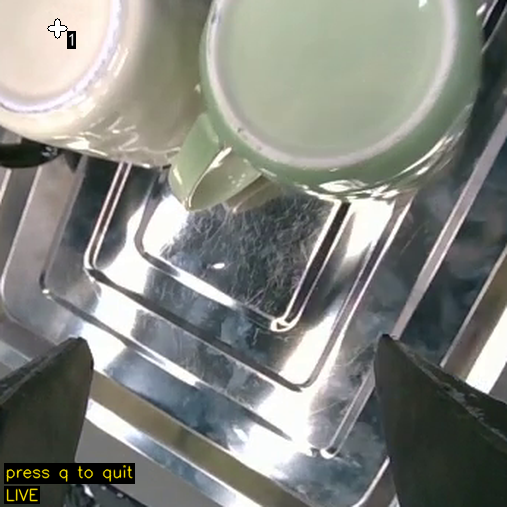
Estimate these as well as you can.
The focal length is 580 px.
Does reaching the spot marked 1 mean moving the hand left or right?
Left.
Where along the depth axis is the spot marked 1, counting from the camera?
18.9 cm.
